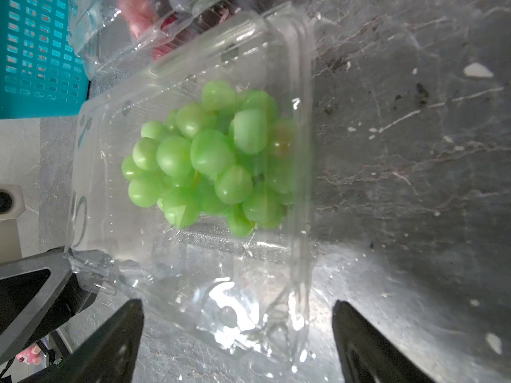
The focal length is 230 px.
Is the teal basket at pixel (28,74) left or right of the robot hand?
(a) right (b) left
b
In its own camera frame, must the tool tip rise or drop to point straight at the teal basket at pixel (28,74)?
(a) up (b) down
a
In gripper-forward terms, how far away is the teal basket at pixel (28,74) from the tips?
(a) 0.474m (b) 0.233m
b
